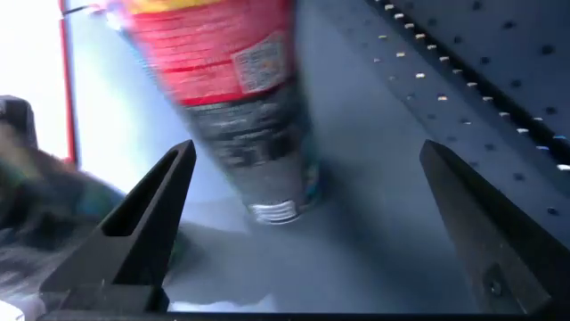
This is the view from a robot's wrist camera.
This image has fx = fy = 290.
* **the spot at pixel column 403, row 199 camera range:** 227 millimetres
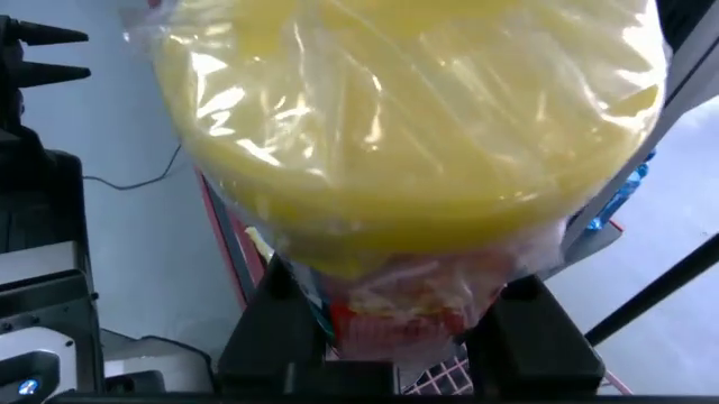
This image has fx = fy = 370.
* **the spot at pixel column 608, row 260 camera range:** 1283 millimetres
